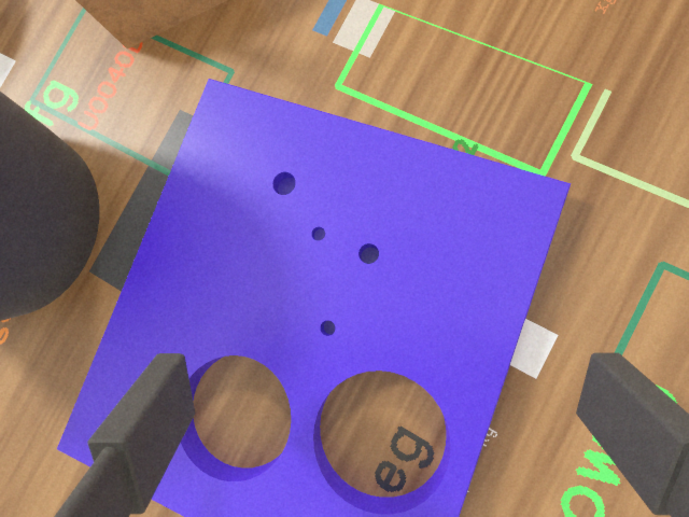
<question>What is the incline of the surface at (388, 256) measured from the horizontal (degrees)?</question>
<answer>0 degrees.</answer>
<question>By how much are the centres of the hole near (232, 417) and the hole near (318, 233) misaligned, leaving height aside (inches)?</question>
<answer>3 inches.</answer>
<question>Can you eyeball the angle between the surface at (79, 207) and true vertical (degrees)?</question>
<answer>12 degrees.</answer>
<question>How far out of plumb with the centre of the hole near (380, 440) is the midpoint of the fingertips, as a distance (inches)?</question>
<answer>1 inch.</answer>
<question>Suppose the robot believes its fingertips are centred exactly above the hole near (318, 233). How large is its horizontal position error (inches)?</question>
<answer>2 inches.</answer>
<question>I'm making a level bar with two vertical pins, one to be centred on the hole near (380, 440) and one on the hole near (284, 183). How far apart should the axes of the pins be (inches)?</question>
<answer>4 inches.</answer>
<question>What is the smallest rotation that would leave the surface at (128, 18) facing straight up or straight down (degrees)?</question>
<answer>90 degrees.</answer>
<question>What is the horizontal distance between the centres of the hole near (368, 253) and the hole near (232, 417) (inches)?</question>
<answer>3 inches.</answer>
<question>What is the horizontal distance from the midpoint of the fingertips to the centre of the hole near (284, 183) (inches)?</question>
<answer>3 inches.</answer>
